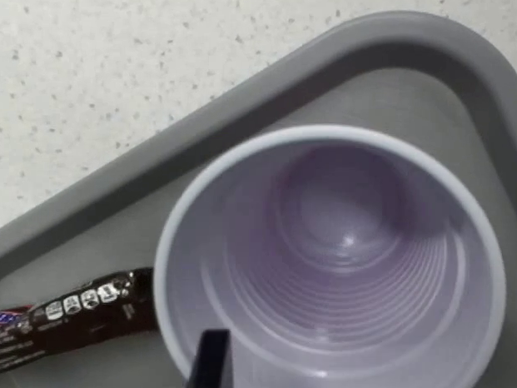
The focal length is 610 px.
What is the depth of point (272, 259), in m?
0.254
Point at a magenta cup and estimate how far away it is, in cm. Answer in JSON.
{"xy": [329, 254], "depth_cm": 27.9}
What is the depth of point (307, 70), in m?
0.239
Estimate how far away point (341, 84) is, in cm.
25.4
